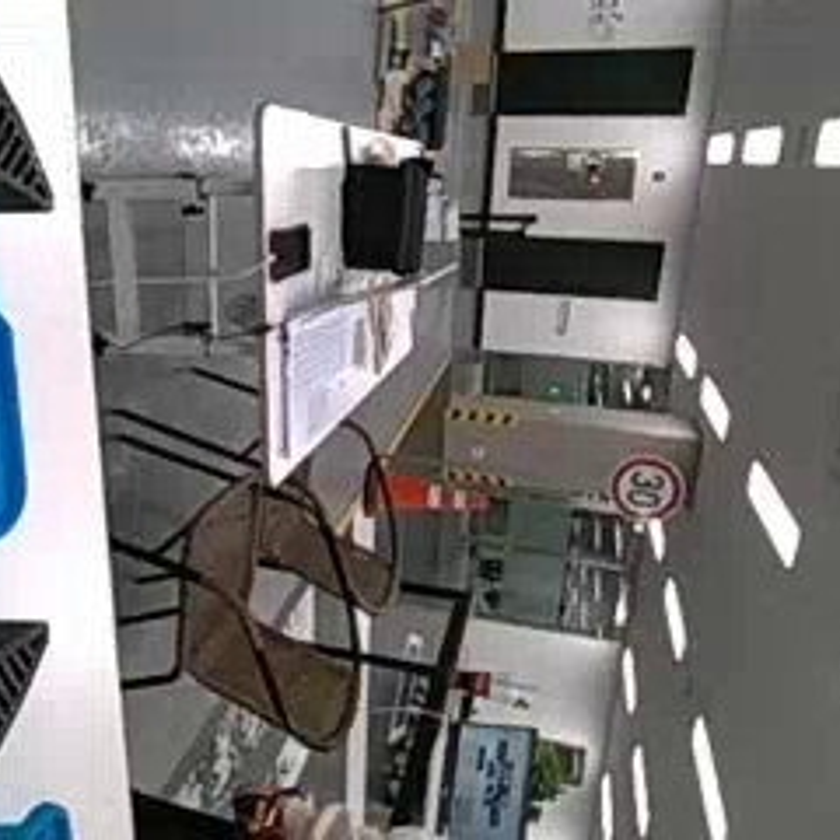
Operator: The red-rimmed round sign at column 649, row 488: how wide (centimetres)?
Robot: 42
